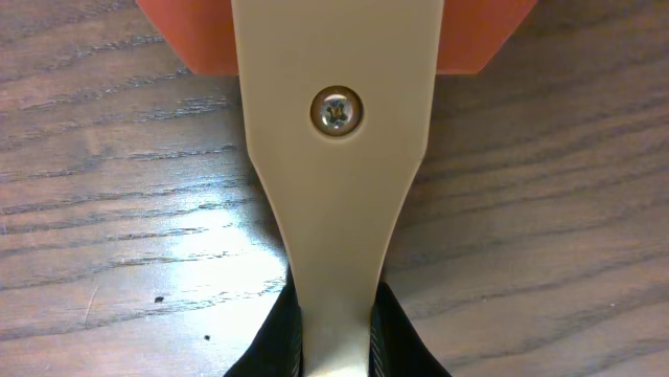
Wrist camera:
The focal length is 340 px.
pixel of the beige handle: 337,157
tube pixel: Tube not visible
